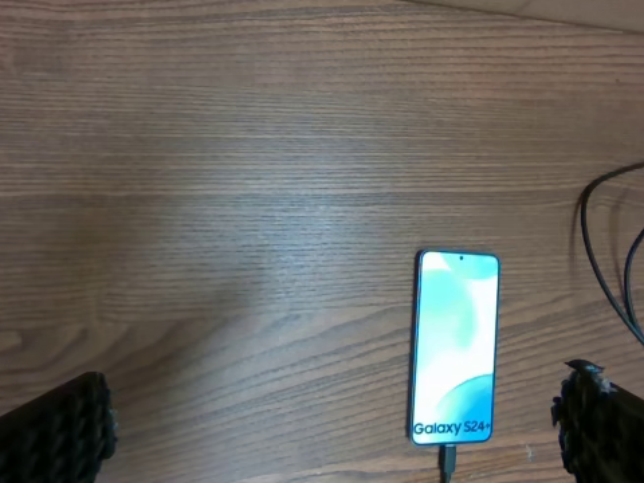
- Need to know how long the phone at pixel (458, 289) is before moving on. Report lengths in cm. A rough figure will do.
- 16 cm
- The phone at pixel (458, 289) — depth? Report lengths in cm. A rough figure will do.
- 36 cm
